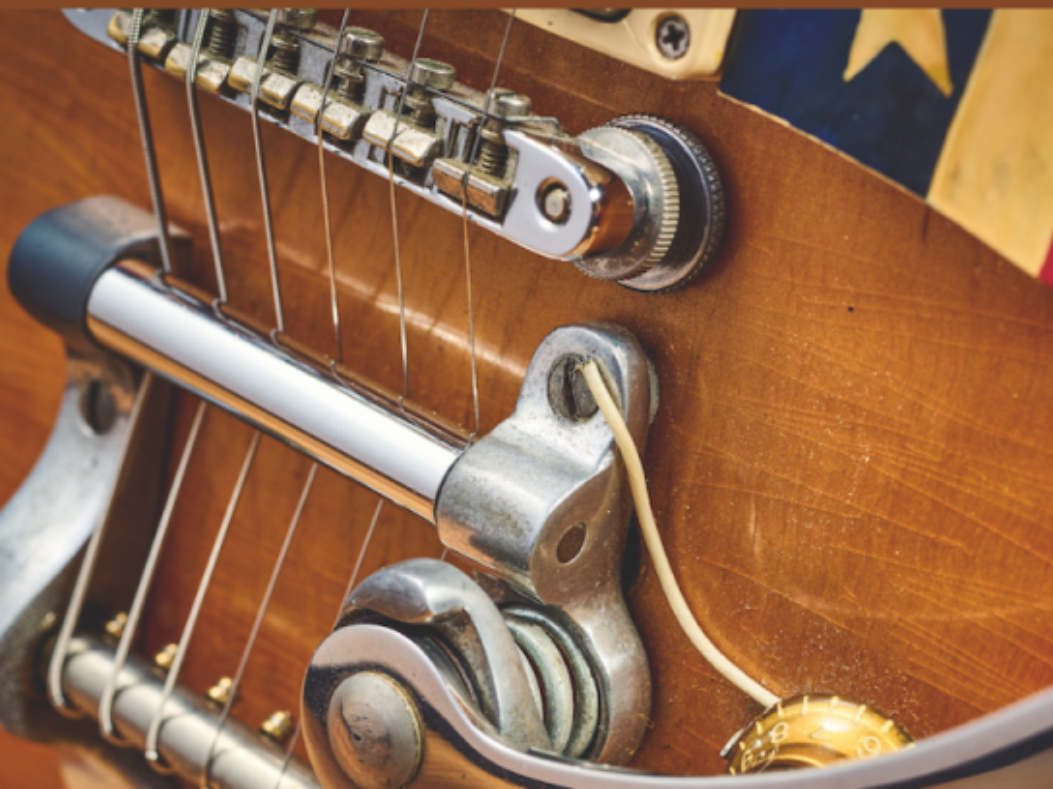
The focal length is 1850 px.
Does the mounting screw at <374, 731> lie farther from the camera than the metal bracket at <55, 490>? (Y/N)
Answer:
N
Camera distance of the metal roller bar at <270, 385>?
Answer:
The camera is 23.9cm from the metal roller bar at <270, 385>.
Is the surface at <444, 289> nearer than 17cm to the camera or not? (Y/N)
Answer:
N
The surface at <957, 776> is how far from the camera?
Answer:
Somewhere near 17.7cm.
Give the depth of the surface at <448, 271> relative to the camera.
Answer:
Roughly 23.7cm.
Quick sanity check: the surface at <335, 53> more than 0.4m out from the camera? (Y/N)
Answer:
N
